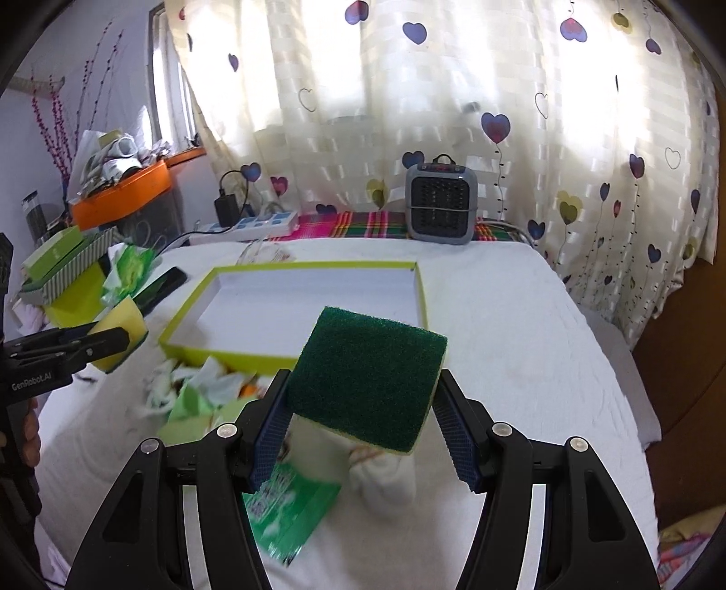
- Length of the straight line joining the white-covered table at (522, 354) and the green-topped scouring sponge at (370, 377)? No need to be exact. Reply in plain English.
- The distance separating the white-covered table at (522, 354) and the green-topped scouring sponge at (370, 377) is roughly 0.22 m.
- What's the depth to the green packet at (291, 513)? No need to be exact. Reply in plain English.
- The estimated depth of the green packet at (291, 513) from the camera is 0.14 m.
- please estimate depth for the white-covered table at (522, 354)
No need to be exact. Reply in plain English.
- The distance from the camera to the white-covered table at (522, 354) is 0.25 m.
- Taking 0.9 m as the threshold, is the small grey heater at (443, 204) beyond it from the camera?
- No
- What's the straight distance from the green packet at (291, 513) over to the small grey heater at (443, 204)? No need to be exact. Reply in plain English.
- The Euclidean distance from the green packet at (291, 513) to the small grey heater at (443, 204) measures 0.44 m.
